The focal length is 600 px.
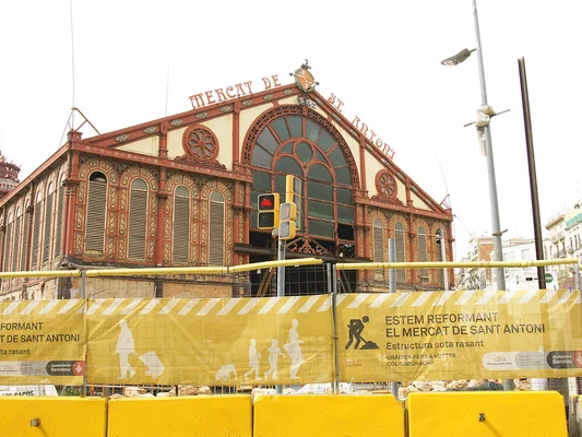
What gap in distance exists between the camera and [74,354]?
8237 mm

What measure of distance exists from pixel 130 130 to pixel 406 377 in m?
20.1

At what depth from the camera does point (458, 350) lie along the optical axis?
800cm

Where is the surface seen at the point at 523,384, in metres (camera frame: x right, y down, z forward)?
(6.03, 4.29, 15.60)

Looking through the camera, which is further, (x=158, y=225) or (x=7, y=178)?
(x=7, y=178)

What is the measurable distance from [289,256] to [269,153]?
17.2 ft

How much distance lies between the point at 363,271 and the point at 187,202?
10.6 meters

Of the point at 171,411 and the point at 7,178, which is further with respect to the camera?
the point at 7,178

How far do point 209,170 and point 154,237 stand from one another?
401 centimetres

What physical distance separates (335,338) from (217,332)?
5.27 feet

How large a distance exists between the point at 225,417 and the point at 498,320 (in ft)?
12.6

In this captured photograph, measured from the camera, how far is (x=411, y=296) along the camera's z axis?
8125mm

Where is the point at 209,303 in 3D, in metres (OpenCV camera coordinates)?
(-1.13, 1.17, 8.28)

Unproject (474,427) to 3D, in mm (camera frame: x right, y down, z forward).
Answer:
(2279, 2598, 7475)

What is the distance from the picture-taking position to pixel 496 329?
8.06m

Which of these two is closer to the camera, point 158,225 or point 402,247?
point 158,225

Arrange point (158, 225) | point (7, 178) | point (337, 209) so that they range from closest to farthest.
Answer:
point (158, 225) → point (337, 209) → point (7, 178)

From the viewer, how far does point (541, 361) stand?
804 cm

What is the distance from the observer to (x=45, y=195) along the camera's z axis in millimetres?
26061

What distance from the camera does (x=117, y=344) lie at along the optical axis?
823 cm

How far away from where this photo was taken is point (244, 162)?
28693mm

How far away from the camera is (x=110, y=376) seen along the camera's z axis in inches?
322

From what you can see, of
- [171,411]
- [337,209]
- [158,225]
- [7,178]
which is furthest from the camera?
[7,178]
